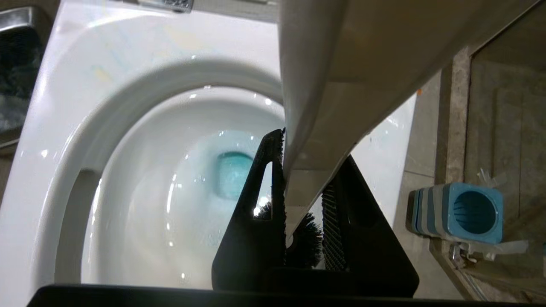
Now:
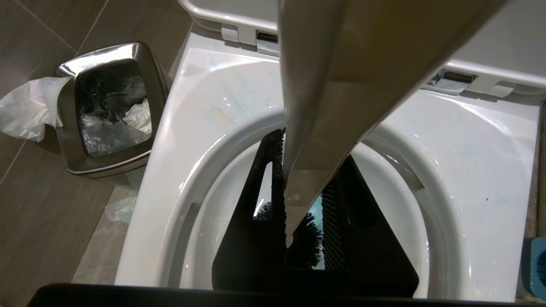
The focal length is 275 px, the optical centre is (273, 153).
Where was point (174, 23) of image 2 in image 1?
out of view
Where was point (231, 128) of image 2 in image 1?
[113, 87]
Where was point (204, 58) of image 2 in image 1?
[81, 13]
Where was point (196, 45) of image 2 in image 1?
[72, 1]
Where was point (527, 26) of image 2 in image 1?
out of view
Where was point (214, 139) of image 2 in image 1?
[94, 99]
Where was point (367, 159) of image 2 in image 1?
[268, 113]
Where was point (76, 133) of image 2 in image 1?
out of view
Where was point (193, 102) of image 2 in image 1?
[70, 61]
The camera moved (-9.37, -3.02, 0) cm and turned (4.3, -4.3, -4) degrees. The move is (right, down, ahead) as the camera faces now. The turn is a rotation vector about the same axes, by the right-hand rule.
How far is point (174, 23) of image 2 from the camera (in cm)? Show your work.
Same point in image 1: out of view, so can't triangulate
Depth by eye ≈ 75.0 cm
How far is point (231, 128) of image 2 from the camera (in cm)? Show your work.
Same point in image 1: (113, 87)
Lens distortion: small
Without the rotation = (113, 87) rotated by (-4.3, 4.3, 4) degrees = (146, 101)
Disparity in x = 146 − 231 = -85 px
Pixels from centre = 146 − 273 = -127 px
Depth = (focal length × move right − pixels from centre × move ahead) / disparity = (275 × (-9.37) − (-127) × 0) / (-85) = (-2576.75 − 0) / (-85) = -2576.75 / (-85) = 30.3 cm
